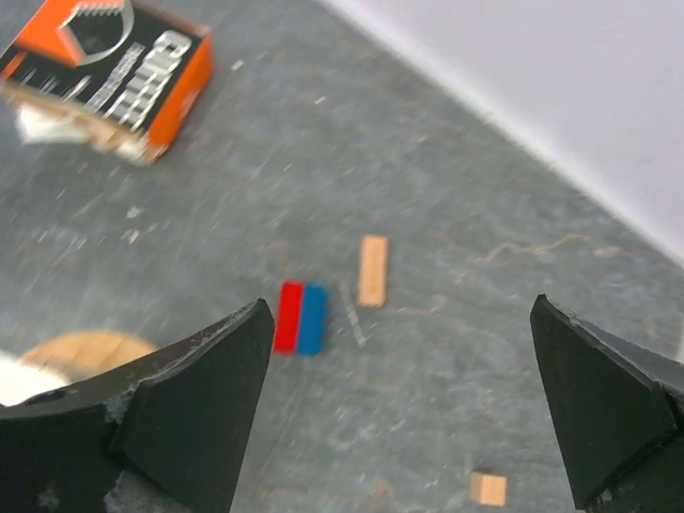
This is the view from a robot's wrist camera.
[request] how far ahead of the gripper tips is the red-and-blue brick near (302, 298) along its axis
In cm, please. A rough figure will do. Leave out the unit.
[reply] 16
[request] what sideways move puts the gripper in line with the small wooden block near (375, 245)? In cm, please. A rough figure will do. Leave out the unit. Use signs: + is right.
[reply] -3
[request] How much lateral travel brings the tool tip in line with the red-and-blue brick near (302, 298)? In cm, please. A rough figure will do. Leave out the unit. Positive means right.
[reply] -9
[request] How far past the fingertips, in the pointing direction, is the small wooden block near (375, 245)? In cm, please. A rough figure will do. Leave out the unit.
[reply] 24
